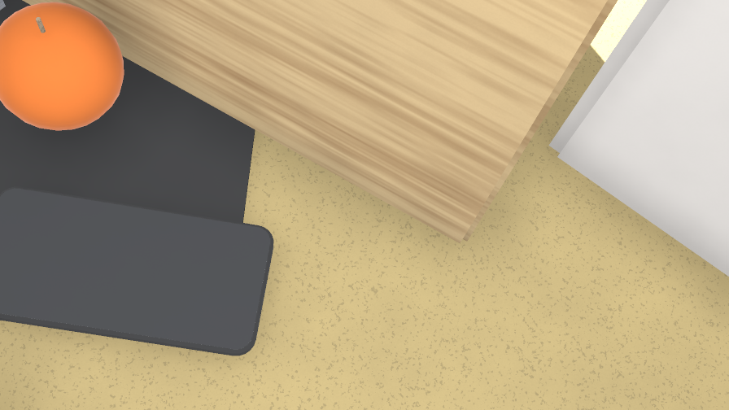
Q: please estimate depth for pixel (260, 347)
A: From the lens, pixel (260, 347) is about 43.1cm away.
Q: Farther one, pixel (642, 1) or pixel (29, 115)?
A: Of pixel (642, 1) and pixel (29, 115), the one farther from the camera is pixel (642, 1).
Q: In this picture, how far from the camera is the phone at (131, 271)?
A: The phone at (131, 271) appears at a camera distance of 42.9cm.
